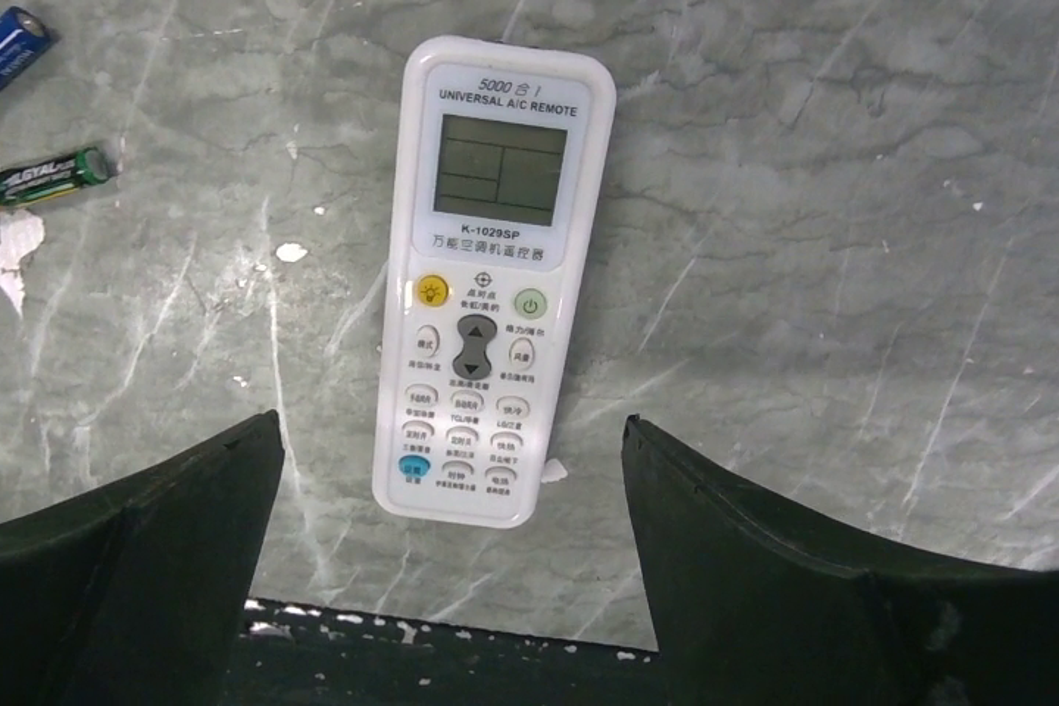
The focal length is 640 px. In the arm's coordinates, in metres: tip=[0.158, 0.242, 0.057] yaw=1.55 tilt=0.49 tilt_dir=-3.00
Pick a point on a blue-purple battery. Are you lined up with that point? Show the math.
Blue-purple battery: pixel (13, 40)
Where the gripper would land: (459, 385)
Error right in the image ≈ -0.112 m
Error up in the image ≈ 0.086 m
Image right, in the arm's axes = (cos(yaw), sin(yaw)) = (cos(1.55), sin(1.55)) = (0.021, 1.000)
Image up, in the arm's axes = (-sin(yaw), cos(yaw)) = (-1.000, 0.021)
Move = error right × image right + error up × image up = -0.112 × (0.021, 1.000) + 0.086 × (-1.000, 0.021) = (-0.088, -0.110) m
Goal = tip + move = (0.158, 0.242) + (-0.088, -0.110) = (0.070, 0.132) m
Length of the move = √((-0.088)² + (-0.110)²) = 0.141 m
Lined up (within 0.02 m)? 0.141 ≥ 0.02, so no
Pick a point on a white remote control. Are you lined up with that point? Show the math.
White remote control: pixel (506, 106)
Where the gripper would land: (459, 385)
Error right in the image ≈ 0.011 m
Error up in the image ≈ 0.069 m
Image right, in the arm's axes = (cos(yaw), sin(yaw)) = (cos(1.55), sin(1.55)) = (0.021, 1.000)
Image up, in the arm's axes = (-sin(yaw), cos(yaw)) = (-1.000, 0.021)
Move = error right × image right + error up × image up = 0.011 × (0.021, 1.000) + 0.069 × (-1.000, 0.021) = (-0.069, 0.012) m
Goal = tip + move = (0.158, 0.242) + (-0.069, 0.012) = (0.089, 0.254) m
Length of the move = √((-0.069)² + 0.012²) = 0.070 m
Lined up (within 0.02 m)? 0.070 ≥ 0.02, so no
